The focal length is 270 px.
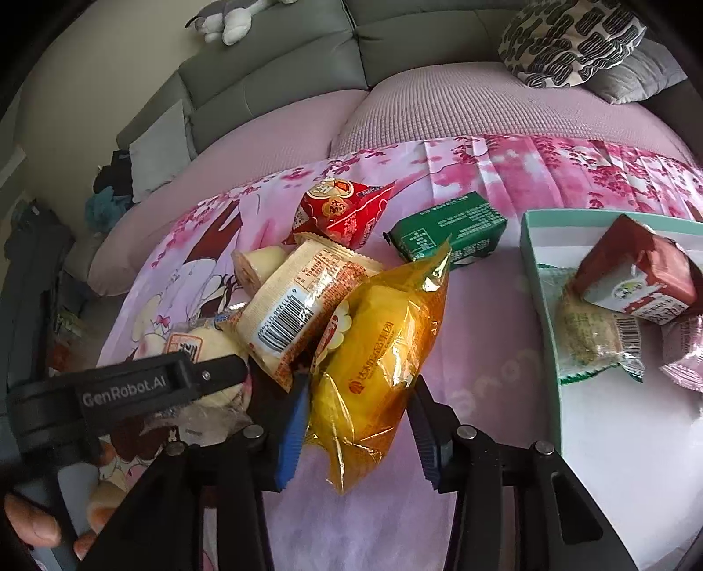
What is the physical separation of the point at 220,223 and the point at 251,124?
63.8 cm

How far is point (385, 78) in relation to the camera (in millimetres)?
590

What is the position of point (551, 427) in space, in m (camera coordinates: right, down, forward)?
(0.087, 0.052, 0.089)

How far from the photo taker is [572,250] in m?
0.13

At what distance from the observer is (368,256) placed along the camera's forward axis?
190mm

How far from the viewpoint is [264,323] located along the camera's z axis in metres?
0.14

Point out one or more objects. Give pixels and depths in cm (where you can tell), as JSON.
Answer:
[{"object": "red packet", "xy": [343, 211], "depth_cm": 15.8}, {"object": "beige barcode packet", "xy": [298, 307], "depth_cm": 14.3}, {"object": "red-brown packet", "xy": [636, 276]}, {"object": "yellow bread packet", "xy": [382, 343], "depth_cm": 10.3}, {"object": "green packet", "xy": [447, 229], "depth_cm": 14.8}, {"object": "patterned cushion", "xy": [571, 39]}]

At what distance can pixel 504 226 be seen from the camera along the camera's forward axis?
0.14m

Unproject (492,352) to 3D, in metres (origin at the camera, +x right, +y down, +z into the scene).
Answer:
(0.071, 0.022, 0.127)

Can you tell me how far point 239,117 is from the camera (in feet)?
2.38

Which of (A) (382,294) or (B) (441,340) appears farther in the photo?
(B) (441,340)

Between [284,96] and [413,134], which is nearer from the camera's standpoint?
[413,134]

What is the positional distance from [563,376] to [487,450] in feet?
0.22

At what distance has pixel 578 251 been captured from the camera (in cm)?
12.8

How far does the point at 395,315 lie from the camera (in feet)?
0.35

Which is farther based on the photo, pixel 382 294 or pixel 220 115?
pixel 220 115

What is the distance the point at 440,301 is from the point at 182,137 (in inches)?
50.06

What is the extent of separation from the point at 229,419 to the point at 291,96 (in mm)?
933
